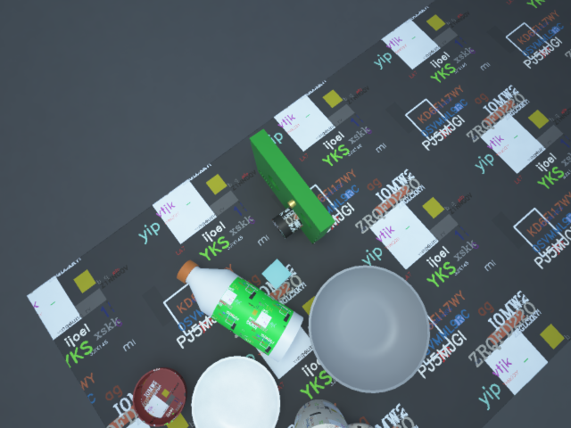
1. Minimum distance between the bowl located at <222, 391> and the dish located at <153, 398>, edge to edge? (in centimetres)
~1.0 cm
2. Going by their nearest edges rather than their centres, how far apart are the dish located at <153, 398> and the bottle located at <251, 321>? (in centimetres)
~8.7 cm
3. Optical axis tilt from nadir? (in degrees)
~12 degrees
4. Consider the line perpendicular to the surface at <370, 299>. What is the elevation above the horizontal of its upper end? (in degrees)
~89 degrees
